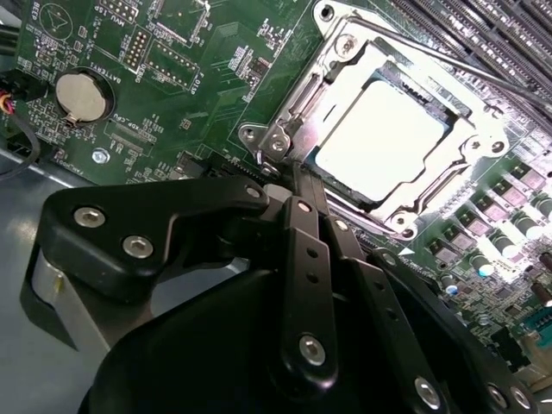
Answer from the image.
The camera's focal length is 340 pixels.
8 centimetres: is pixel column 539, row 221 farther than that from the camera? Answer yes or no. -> yes
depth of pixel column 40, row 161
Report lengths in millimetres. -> Its depth is about 151 millimetres.
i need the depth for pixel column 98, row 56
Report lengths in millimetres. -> It's 138 millimetres away.
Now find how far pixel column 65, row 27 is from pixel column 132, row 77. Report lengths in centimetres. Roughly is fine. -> approx 3 centimetres
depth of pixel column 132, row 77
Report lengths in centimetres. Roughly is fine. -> 14 centimetres or so.
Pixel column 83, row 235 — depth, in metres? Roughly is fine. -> Approximately 0.07 metres.
